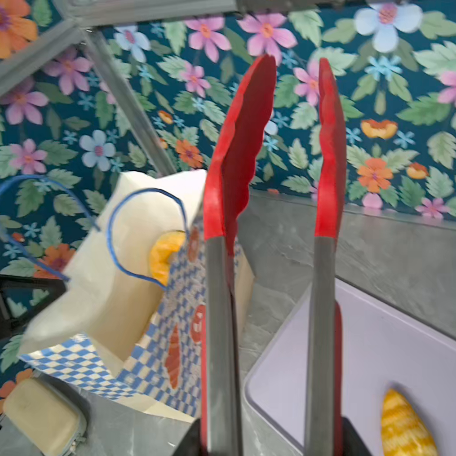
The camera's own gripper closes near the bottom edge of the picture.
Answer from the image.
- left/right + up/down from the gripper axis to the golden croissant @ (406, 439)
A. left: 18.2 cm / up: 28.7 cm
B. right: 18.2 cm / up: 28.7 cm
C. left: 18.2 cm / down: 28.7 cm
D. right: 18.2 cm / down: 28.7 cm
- D
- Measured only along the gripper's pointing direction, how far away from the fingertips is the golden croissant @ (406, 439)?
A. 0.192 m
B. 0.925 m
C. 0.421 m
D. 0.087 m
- A
